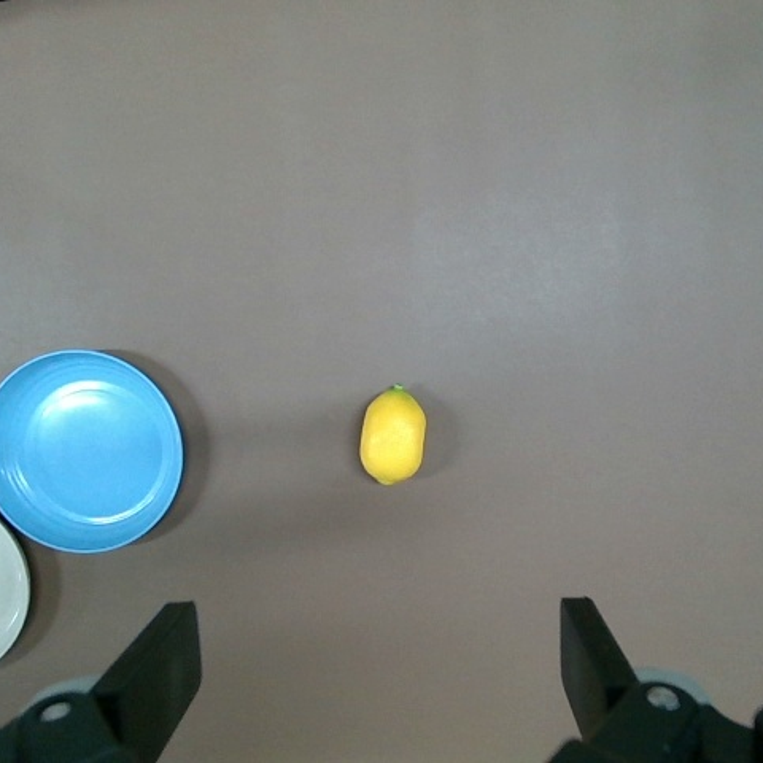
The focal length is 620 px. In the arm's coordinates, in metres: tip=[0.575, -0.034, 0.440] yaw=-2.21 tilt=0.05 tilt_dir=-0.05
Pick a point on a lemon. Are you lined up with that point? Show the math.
Lemon: pixel (395, 434)
Where the gripper would land: (419, 419)
Gap right in the picture ≈ -0.022 m
Gap up in the picture ≈ -0.013 m
Picture right, in the arm's axes = (cos(yaw), sin(yaw)) = (cos(-2.21), sin(-2.21)) = (-0.597, -0.803)
Picture up, in the arm's axes = (-sin(yaw), cos(yaw)) = (0.803, -0.597)
Move = gap right × picture right + gap up × picture up = -0.022 × (-0.597, -0.803) + (-0.013) × (0.803, -0.597) = (0.003, 0.025) m
New position = tip + move = (0.575, -0.034) + (0.003, 0.025) = (0.578, -0.009) m
Length of the move = √(0.003² + 0.025²) = 0.025 m
Lined up (within 0.02 m)? 0.025 ≥ 0.02, so no
